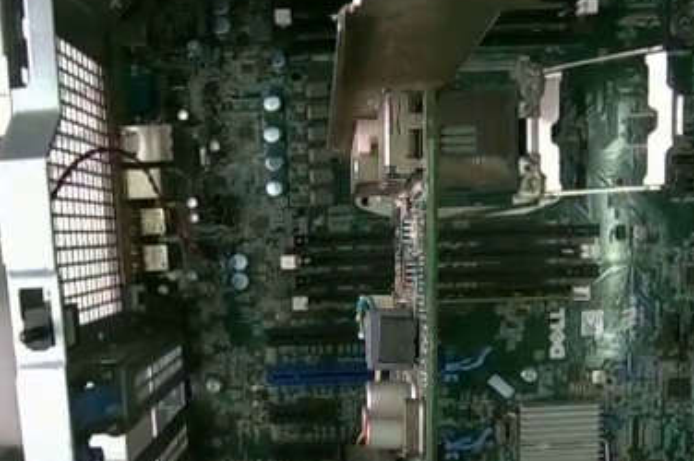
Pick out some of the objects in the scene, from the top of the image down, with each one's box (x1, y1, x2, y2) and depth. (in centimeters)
- blue plastic part: [126, 65, 159, 122]; 35.4 cm
- blue plastic part: [266, 361, 373, 387]; 37.7 cm
- blue plastic part: [70, 385, 124, 428]; 26.8 cm
- blue plastic part: [445, 428, 495, 454]; 37.3 cm

